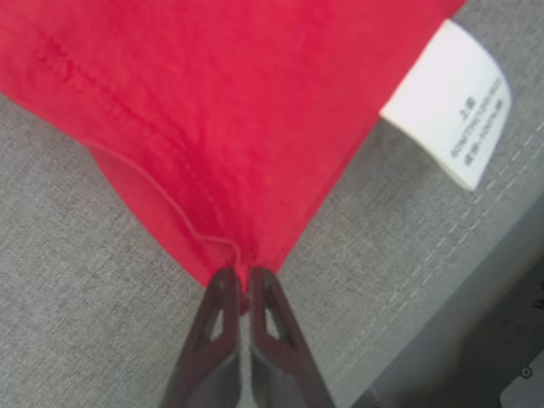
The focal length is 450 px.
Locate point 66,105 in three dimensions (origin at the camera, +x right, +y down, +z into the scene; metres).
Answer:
(-0.060, -0.029, 0.130)

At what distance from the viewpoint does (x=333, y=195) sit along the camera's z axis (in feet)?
0.466

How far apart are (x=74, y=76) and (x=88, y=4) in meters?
0.021

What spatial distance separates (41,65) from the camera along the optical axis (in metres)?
0.131

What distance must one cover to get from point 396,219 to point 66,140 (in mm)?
105

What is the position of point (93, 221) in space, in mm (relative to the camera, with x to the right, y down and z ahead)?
(-56, 6, 136)

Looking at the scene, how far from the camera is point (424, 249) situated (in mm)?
143

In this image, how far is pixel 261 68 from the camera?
133 mm

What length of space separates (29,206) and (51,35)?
0.167ft

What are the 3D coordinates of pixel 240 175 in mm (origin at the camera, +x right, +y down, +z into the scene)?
(-9, -8, 130)

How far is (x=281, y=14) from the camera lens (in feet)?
0.437

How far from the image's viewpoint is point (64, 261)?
0.135 m

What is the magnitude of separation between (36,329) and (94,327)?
0.018m

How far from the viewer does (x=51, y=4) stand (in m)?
0.128

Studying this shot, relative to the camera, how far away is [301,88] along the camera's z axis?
13.3 centimetres

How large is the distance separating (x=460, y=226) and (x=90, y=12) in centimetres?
12.9

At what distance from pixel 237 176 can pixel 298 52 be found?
4.0 centimetres

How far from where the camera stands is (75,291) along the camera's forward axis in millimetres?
135
